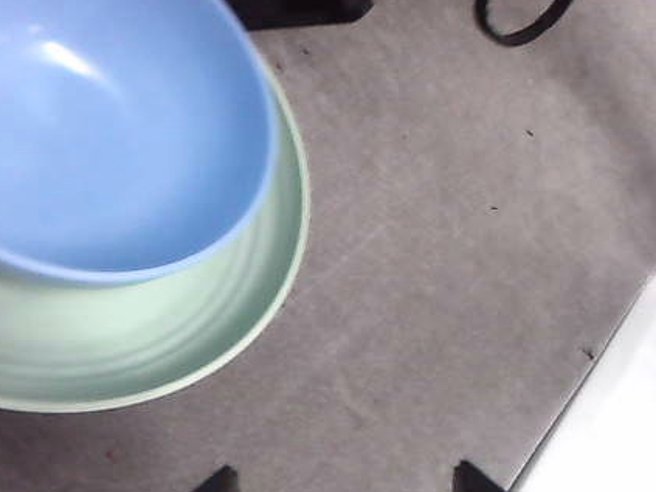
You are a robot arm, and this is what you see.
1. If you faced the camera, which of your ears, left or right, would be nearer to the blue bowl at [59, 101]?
right
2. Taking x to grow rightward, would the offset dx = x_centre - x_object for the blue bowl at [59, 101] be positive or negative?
positive
